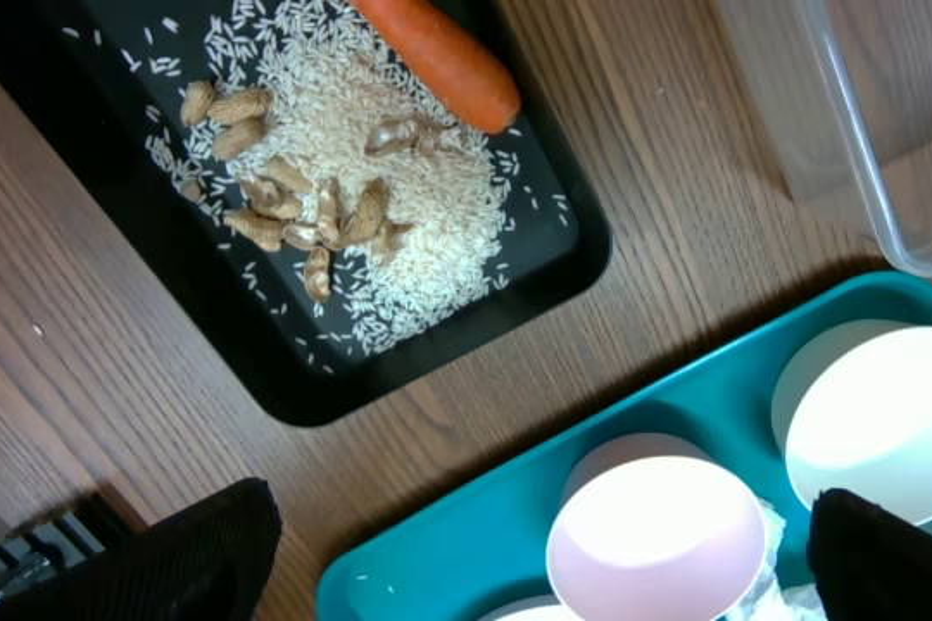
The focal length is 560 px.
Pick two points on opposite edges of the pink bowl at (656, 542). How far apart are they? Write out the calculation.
Real size ≈ 11.6 cm
Edge pixels: (553, 526), (763, 526)
Size in the image = 763 - 553 = 210 px
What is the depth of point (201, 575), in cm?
7.5
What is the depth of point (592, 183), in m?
0.282
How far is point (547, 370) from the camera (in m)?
0.314
